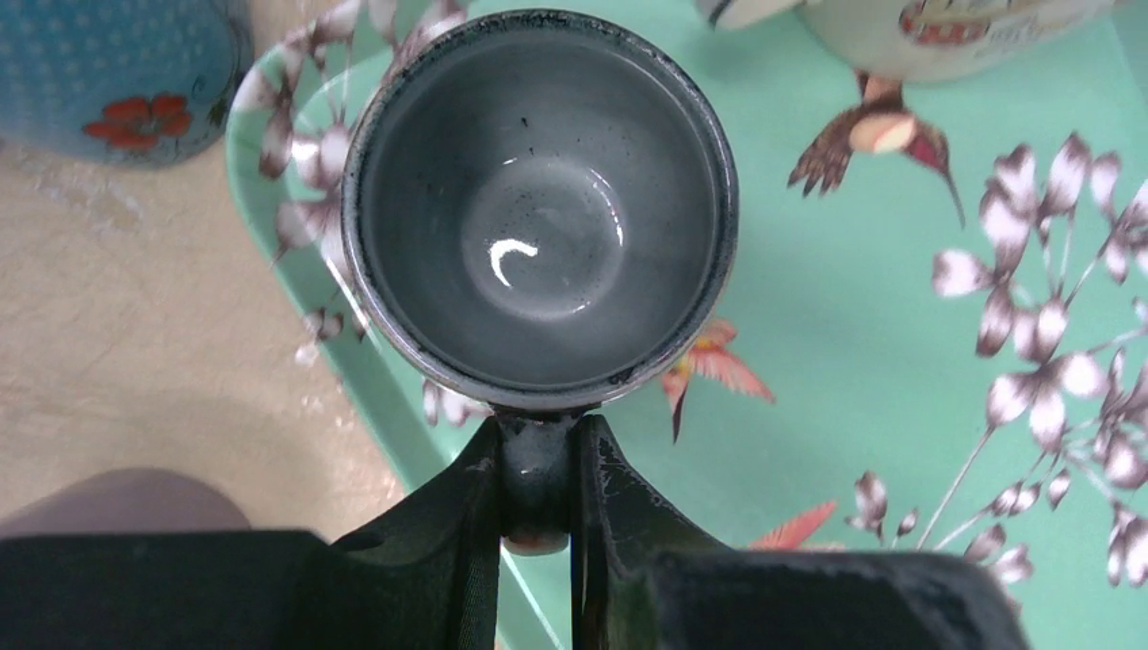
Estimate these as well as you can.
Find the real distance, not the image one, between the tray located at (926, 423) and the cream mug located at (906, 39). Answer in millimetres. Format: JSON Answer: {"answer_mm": 133}
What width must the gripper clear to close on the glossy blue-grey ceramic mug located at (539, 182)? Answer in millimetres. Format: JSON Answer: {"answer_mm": 70}
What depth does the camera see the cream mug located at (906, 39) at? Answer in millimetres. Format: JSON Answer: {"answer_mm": 174}
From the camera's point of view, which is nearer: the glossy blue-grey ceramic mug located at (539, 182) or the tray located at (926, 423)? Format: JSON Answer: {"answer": "glossy blue-grey ceramic mug"}
